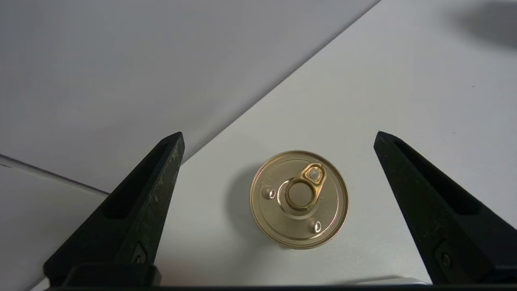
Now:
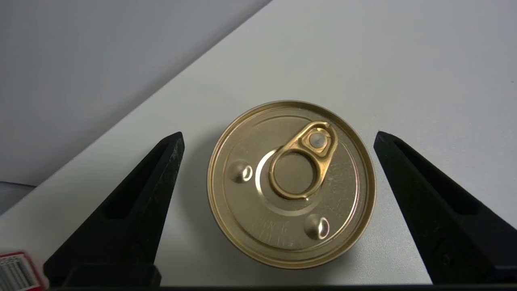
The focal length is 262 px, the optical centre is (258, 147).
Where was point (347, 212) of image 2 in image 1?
[331, 217]
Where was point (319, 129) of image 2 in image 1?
[315, 167]
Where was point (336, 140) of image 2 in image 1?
[325, 174]
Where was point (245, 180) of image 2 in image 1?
[271, 198]
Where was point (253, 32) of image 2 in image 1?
[275, 99]
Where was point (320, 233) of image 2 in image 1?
[316, 230]
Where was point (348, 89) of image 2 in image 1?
[340, 138]
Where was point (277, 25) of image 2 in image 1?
[291, 94]
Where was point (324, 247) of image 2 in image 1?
[318, 237]
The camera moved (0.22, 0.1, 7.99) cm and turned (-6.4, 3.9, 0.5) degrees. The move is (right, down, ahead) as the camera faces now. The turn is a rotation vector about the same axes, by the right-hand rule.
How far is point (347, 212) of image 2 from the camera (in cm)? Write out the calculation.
Same point in image 1: (331, 217)
Lens distortion: small
With the camera's turn undone = (331, 217) rotated by (6.4, -3.9, -0.5) degrees = (311, 185)
Disparity in x = 311 - 347 = -36 px
Pixels from centre = 311 - 258 = 53 px
Depth = (focal length · move right - pixels from centre · move ahead) / disparity = (262 · 0.22 - 53 · 7.99) / (-36) = (57.64 - 423.47) / (-36) = -365.83 / (-36) = 10.2 cm
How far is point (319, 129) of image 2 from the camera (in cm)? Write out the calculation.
Same point in image 1: (315, 167)
Lens distortion: small
With the camera's turn undone = (315, 167) rotated by (6.4, -3.9, -0.5) degrees = (296, 137)
Disparity in x = 296 - 319 = -23 px
Pixels from centre = 296 - 258 = 38 px
Depth = (focal length · move right - pixels from centre · move ahead) / disparity = (262 · 0.22 - 38 · 7.99) / (-23) = (57.64 - 303.62) / (-23) = -245.98 / (-23) = 10.7 cm
